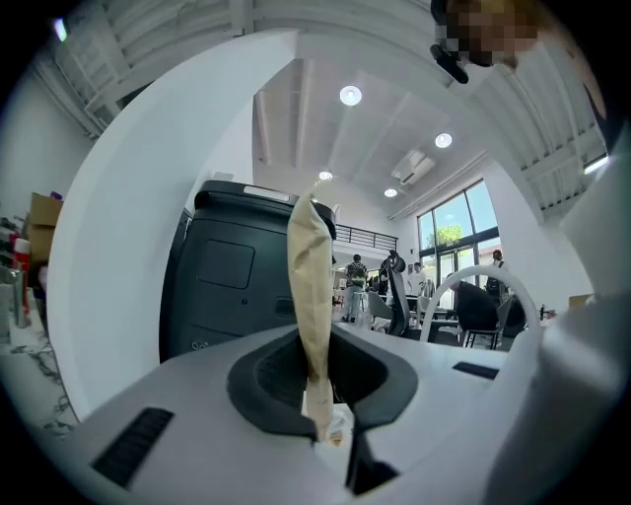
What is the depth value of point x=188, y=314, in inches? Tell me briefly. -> In camera coordinates, point x=188, y=314 has a depth of 12.7 inches.
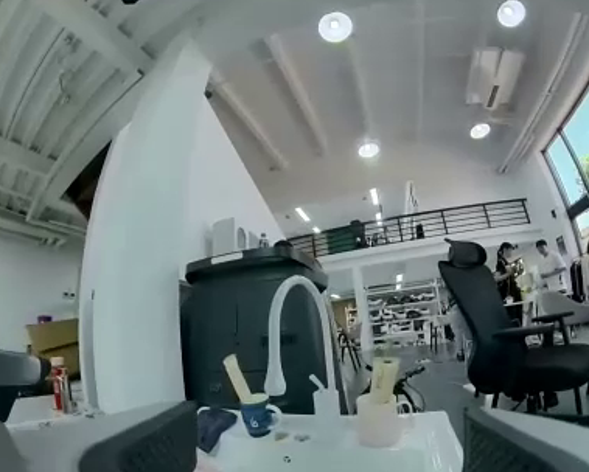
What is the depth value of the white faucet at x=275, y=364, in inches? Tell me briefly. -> In camera coordinates, the white faucet at x=275, y=364 has a depth of 11.0 inches.
